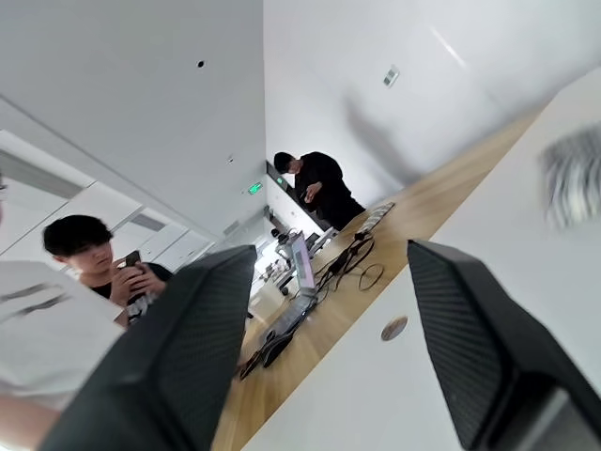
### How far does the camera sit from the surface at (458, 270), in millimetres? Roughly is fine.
Roughly 71 mm.

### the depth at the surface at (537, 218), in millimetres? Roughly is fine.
It's about 348 mm away.

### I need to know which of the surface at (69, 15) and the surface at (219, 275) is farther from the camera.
That's the surface at (69, 15).

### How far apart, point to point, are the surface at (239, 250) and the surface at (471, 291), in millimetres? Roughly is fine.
roughly 66 mm

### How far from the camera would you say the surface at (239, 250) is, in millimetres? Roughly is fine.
92 mm.

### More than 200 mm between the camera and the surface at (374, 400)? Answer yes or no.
yes

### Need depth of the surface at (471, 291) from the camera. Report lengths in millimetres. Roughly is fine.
Roughly 64 mm.

